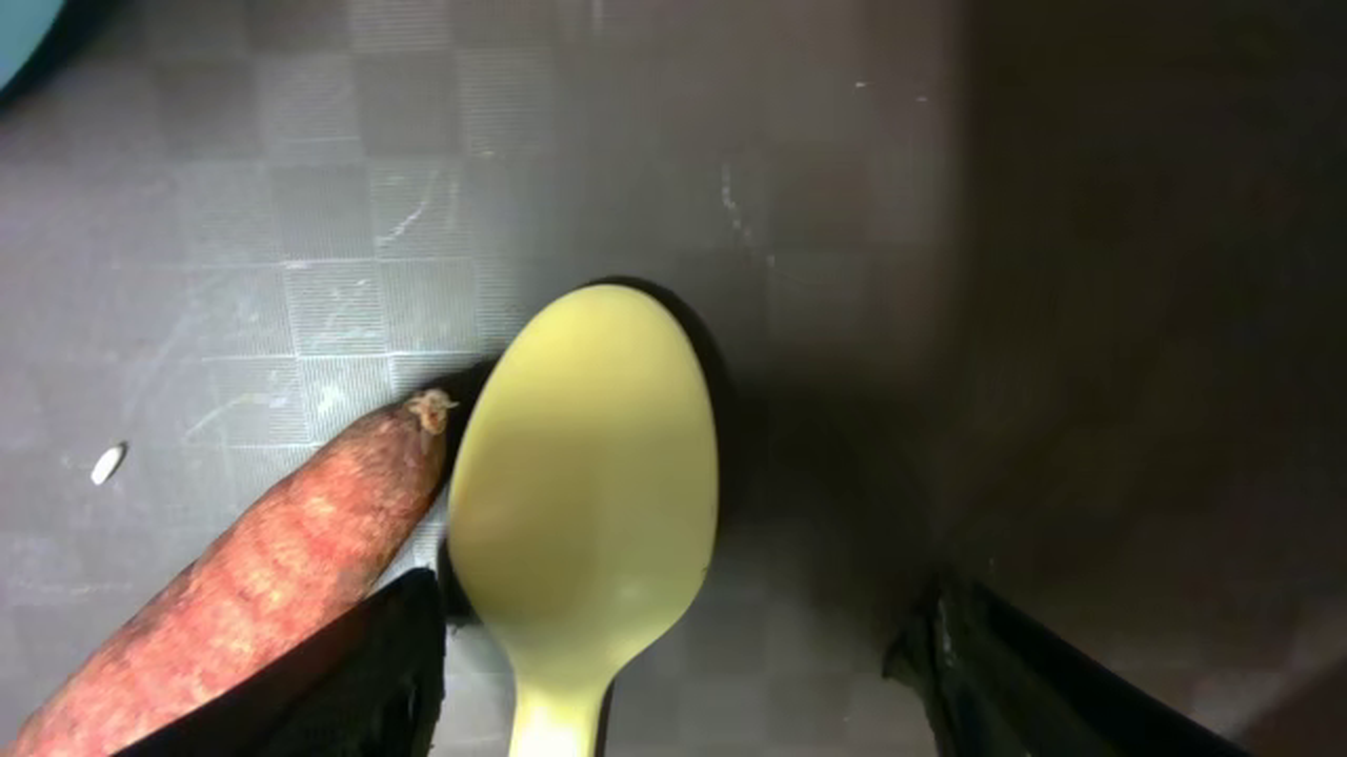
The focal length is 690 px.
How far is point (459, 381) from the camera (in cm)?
9.2
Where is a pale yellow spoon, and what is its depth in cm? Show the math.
Position in the image: (581, 486)
Opposite edges: (449, 521), (714, 521)
Apparent span = 714 - 449 = 265 px
True span ≈ 3.2 cm
Depth = focal length · true span / apparent span = 690 · 3.2 / 265 = 8.3 cm
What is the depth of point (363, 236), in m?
0.087
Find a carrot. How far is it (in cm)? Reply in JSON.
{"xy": [291, 566], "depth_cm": 8.0}
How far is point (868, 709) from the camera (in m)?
0.104
